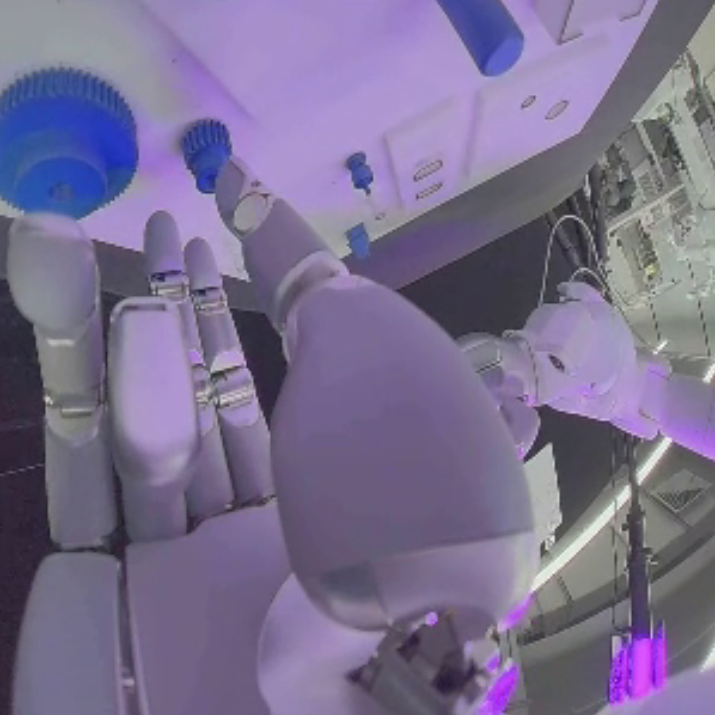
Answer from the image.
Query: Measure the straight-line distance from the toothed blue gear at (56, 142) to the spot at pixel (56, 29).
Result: About 3.0 centimeters apart.
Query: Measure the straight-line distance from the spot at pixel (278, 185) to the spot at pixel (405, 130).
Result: About 8.2 centimeters apart.
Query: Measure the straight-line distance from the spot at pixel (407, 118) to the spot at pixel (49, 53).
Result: About 17.8 centimeters apart.
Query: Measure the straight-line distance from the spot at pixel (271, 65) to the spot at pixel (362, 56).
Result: About 3.7 centimeters apart.
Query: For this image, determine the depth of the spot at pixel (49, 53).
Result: The depth is 4.7 centimeters.
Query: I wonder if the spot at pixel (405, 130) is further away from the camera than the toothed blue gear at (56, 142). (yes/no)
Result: yes
